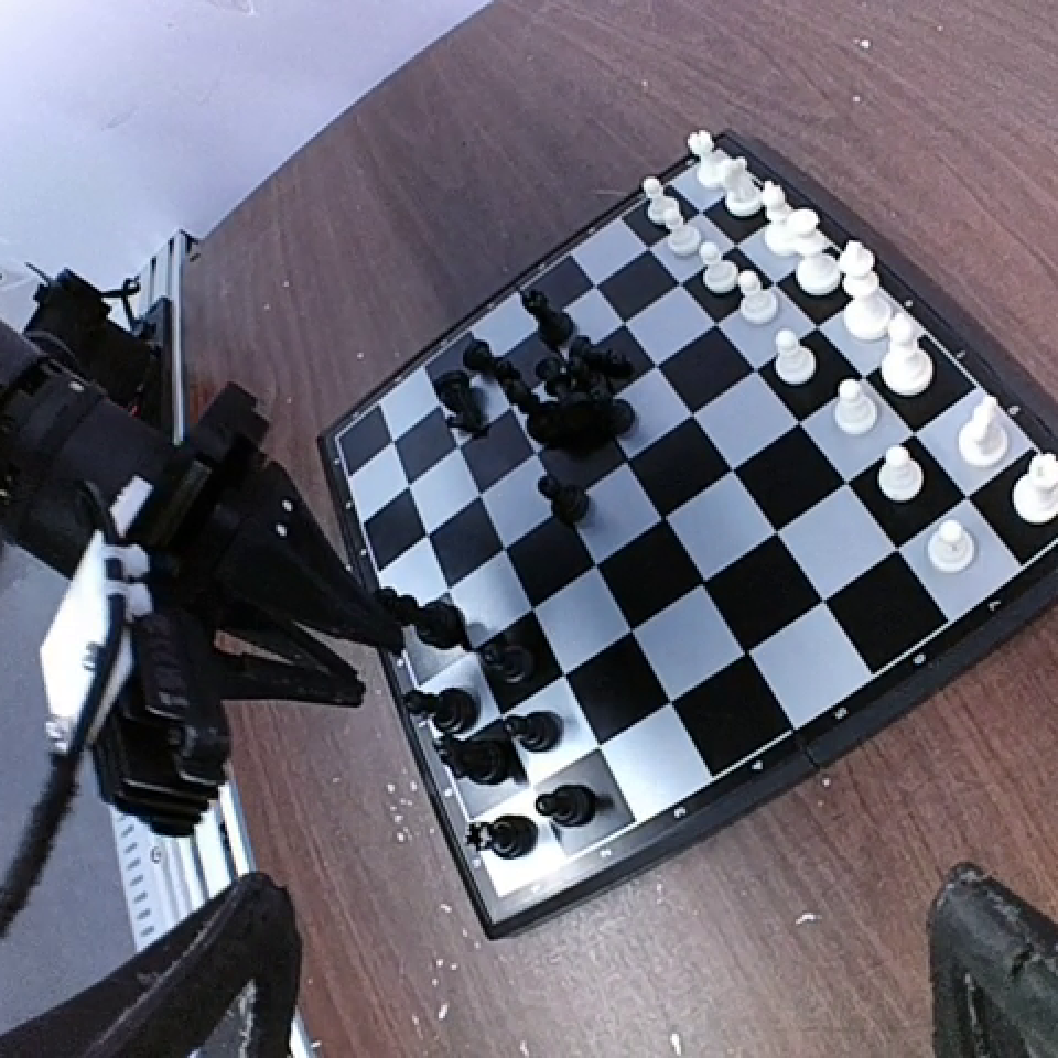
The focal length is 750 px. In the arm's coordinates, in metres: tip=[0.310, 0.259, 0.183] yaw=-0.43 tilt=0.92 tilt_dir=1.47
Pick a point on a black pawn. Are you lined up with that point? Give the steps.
Black pawn: pixel (569, 805)
Going straight down, the gripper lands at: (803, 874)
Offset right in the picture: about -0.078 m
Offset up in the picture: about 0.029 m
Picture right, in the arm's axes = (cos(yaw), sin(yaw)) = (cos(-0.43), sin(-0.43)) = (0.909, -0.417)
Picture up, in the arm's axes = (-sin(yaw), cos(yaw)) = (0.417, 0.909)
Move = offset right * picture right + offset up * picture up = -0.078 * (0.909, -0.417) + 0.029 * (0.417, 0.909) = (-0.059, 0.059) m
New position = tip + move = (0.310, 0.259) + (-0.059, 0.059) = (0.251, 0.318) m
Distance to move = sqrt((-0.059)^2 + 0.059^2) = 0.083 m
Lined up (within 0.02 m)? 0.083 >= 0.02, so no
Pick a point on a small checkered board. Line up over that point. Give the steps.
Small checkered board: pixel (746, 611)
Going straight down, the gripper lands at: (803, 874)
Offset right in the picture: about -0.010 m
Offset up in the picture: about 0.093 m
Picture right, in the arm's axes = (cos(yaw), sin(yaw)) = (cos(-0.43), sin(-0.43)) = (0.909, -0.417)
Picture up, in the arm's axes = (-sin(yaw), cos(yaw)) = (0.417, 0.909)
Move = offset right * picture right + offset up * picture up = -0.010 * (0.909, -0.417) + 0.093 * (0.417, 0.909) = (0.030, 0.089) m
New position = tip + move = (0.310, 0.259) + (0.030, 0.089) = (0.340, 0.348) m
Distance to move = sqrt(0.030^2 + 0.089^2) = 0.094 m
Lined up to begin with (within 0.02 m)? 0.094 >= 0.02, so no
